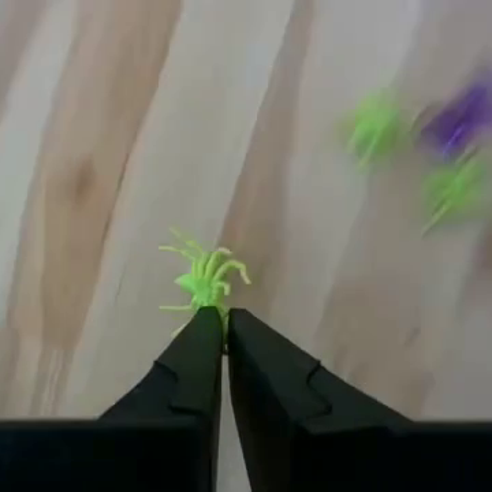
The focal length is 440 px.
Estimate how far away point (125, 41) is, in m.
0.184
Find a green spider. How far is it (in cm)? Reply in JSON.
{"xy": [202, 282], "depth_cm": 17.4}
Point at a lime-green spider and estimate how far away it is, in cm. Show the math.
Position in the image: (455, 183)
Endpoints: (426, 204), (482, 176)
Size in the image = √((482 − 426)² + (204 − 176)²) = 63 px
True size ≈ 2.2 cm
Distance from the camera = focal length × true size / size in the image = 440 × 2.2 / 63 = 15.4 cm
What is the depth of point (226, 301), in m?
0.175
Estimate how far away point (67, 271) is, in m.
0.187
